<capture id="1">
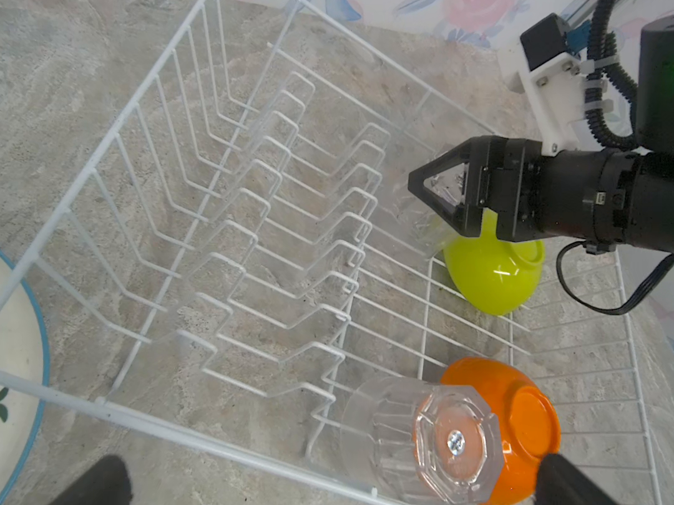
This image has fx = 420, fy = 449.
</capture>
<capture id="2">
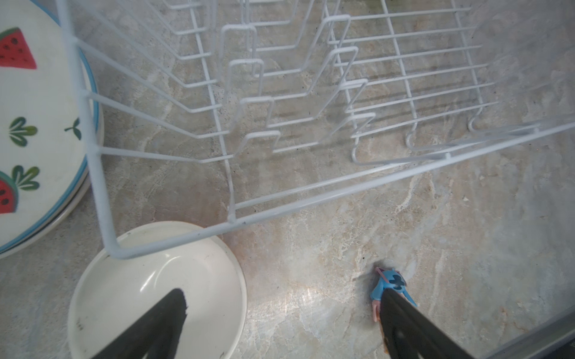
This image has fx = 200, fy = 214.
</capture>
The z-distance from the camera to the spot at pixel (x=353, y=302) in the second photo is 229mm.
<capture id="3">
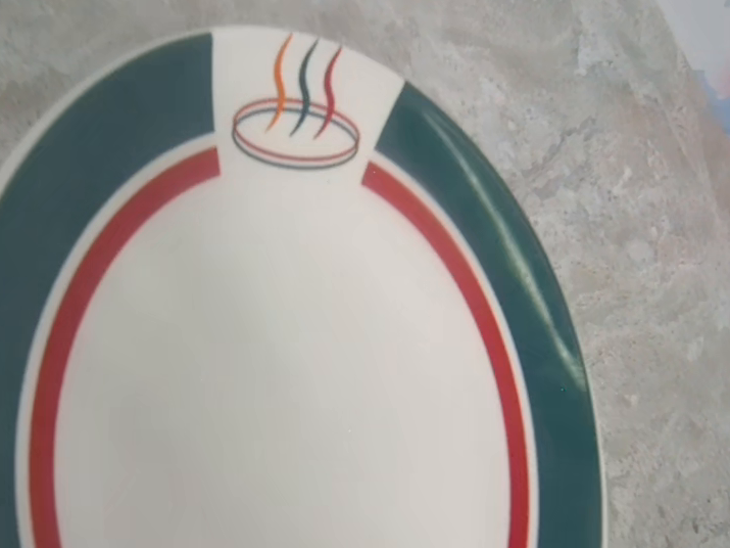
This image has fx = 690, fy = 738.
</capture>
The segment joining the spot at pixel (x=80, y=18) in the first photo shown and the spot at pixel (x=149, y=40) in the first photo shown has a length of 59mm.
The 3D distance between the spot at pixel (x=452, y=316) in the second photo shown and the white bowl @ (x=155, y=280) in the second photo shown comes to 348mm.
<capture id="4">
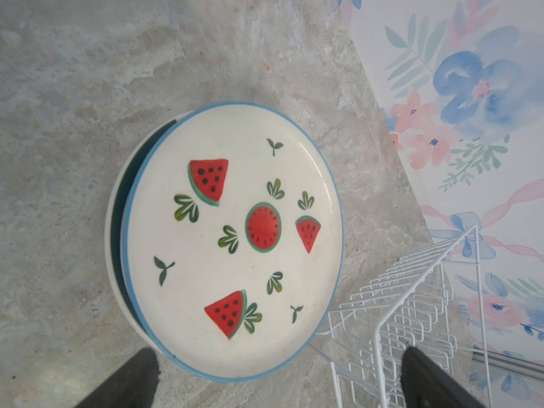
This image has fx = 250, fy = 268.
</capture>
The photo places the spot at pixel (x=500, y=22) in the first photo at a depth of 692mm.
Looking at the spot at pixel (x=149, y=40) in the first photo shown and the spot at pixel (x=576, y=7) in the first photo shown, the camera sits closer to the spot at pixel (x=149, y=40) in the first photo shown.
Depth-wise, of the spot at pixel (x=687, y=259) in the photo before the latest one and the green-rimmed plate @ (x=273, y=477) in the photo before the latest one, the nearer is the green-rimmed plate @ (x=273, y=477) in the photo before the latest one.
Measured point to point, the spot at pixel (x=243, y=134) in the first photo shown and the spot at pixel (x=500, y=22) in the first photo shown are 523mm apart.
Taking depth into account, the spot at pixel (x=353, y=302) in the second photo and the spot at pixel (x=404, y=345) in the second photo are 169mm apart.
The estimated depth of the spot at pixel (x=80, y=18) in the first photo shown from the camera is 379mm.
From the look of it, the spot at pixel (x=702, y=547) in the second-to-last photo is 319mm from the camera.
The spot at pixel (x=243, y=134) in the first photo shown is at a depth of 416mm.
